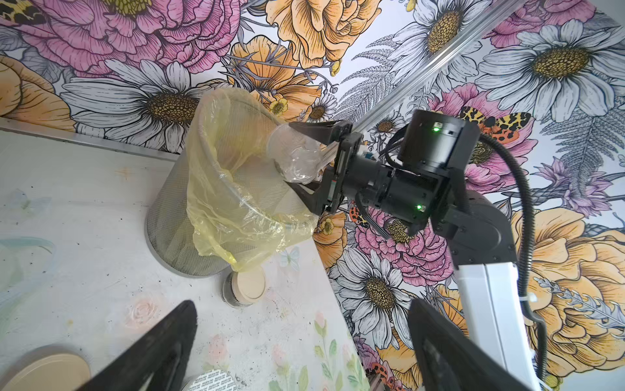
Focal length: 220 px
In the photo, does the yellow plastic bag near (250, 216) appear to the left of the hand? yes
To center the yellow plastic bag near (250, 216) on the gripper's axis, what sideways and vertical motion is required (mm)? The in-plane displacement from the gripper axis to the yellow plastic bag near (250, 216) amounts to 70 mm left and 67 mm down.
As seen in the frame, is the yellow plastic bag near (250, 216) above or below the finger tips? In the frame, the yellow plastic bag near (250, 216) is above the finger tips.
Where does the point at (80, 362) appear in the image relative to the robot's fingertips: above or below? In the image, the point at (80, 362) is below the robot's fingertips.
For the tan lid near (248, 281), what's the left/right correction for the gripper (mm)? The side offset from the fingertips to the tan lid near (248, 281) works out to 120 mm left.
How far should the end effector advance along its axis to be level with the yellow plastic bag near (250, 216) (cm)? Moving straight along its axis, the tool tip reaches the level of the yellow plastic bag near (250, 216) after 17.2 cm.
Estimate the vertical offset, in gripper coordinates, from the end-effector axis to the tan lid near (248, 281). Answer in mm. In the tool frame, the vertical correction needed to align with the tan lid near (248, 281) is 280 mm down.
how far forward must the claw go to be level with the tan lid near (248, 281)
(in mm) Counting only the direction the gripper points, the tan lid near (248, 281) is ahead of the jaw tips by 265 mm.
